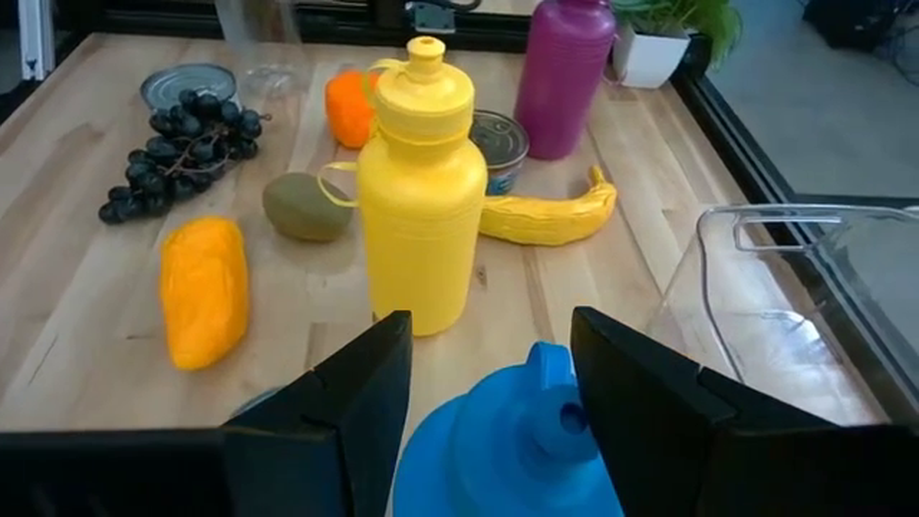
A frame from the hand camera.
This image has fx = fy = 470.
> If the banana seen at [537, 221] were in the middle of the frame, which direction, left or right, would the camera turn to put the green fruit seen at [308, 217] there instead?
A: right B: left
B
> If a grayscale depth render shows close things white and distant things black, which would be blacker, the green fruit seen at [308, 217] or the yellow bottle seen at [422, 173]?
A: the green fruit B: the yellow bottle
A
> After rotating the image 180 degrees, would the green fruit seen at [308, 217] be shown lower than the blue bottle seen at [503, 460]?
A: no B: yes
B
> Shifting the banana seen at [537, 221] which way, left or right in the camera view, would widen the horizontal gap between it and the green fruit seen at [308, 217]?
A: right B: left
A
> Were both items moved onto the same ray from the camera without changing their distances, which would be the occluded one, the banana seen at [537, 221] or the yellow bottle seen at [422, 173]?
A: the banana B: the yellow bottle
A
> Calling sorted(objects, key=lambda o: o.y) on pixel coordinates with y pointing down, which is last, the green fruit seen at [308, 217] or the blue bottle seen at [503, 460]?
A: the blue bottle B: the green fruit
A
